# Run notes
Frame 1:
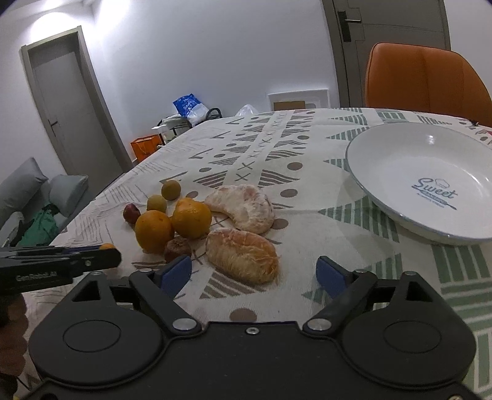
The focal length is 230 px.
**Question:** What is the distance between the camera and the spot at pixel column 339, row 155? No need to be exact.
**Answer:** 27 cm

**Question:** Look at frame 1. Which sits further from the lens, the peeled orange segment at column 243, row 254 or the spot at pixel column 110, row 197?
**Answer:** the spot at pixel column 110, row 197

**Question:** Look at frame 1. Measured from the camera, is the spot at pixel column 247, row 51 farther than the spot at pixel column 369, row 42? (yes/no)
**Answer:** yes

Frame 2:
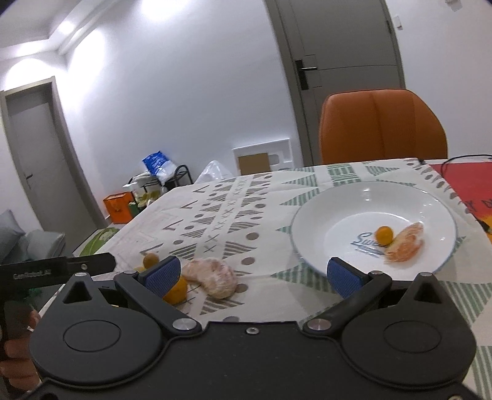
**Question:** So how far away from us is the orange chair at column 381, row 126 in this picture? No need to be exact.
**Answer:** 67 cm

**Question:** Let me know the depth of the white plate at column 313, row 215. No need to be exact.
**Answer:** 30 cm

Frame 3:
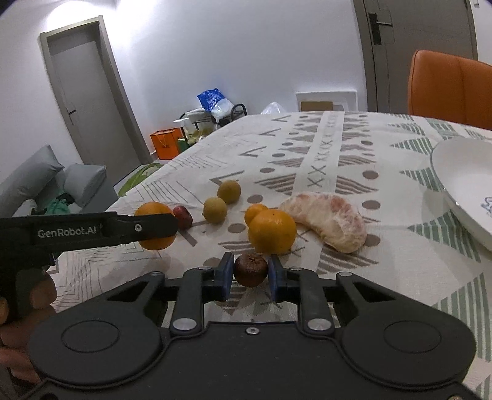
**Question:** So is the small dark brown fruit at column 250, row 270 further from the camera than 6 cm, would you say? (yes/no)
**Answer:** yes

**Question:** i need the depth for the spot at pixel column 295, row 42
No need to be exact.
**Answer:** 132 cm

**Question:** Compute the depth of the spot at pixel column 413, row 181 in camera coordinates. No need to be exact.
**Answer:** 21 cm

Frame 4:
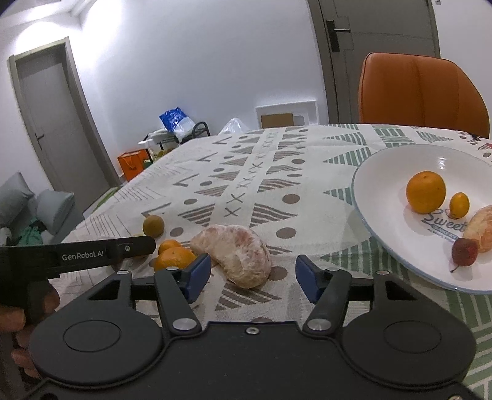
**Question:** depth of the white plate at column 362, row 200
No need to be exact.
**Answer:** 17 cm

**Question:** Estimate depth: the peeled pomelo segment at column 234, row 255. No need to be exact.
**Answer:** 19 cm

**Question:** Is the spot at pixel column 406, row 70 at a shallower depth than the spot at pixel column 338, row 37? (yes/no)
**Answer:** yes

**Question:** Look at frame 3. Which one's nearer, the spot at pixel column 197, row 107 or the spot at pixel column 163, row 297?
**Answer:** the spot at pixel column 163, row 297

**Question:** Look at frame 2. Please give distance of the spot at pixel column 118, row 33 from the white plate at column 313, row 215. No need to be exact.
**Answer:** 243 cm

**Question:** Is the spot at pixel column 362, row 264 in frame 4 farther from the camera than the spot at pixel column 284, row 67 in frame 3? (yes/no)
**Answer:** no

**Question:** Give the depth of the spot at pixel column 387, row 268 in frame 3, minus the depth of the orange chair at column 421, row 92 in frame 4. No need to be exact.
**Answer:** -35 cm

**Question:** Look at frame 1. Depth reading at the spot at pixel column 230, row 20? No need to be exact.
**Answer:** 131 cm

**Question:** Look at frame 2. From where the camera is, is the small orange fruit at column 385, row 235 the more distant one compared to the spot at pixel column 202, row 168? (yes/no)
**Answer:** no

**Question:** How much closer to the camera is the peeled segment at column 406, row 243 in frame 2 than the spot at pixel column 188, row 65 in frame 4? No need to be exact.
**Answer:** 136 cm

